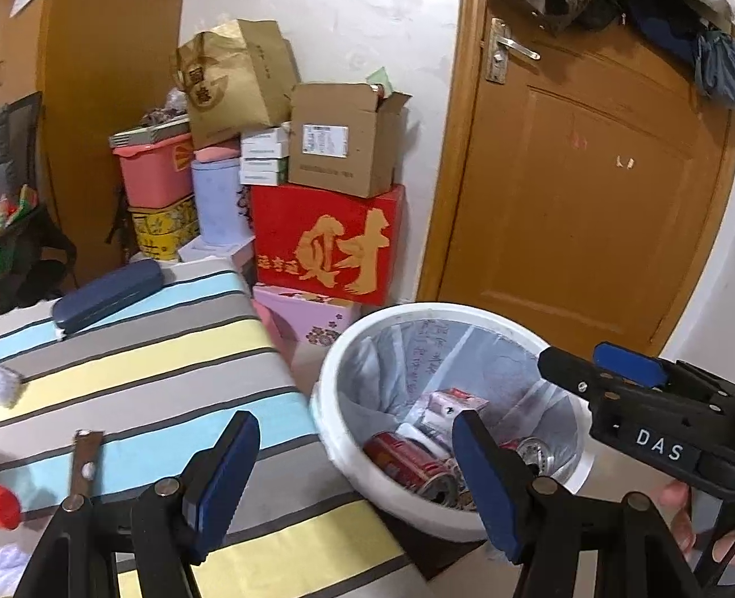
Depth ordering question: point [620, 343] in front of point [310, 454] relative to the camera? no
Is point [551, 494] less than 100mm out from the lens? yes
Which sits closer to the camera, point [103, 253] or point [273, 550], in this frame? point [273, 550]
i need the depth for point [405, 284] approximately 1084mm
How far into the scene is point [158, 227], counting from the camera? approximately 891mm
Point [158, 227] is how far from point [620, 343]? approximately 1489mm
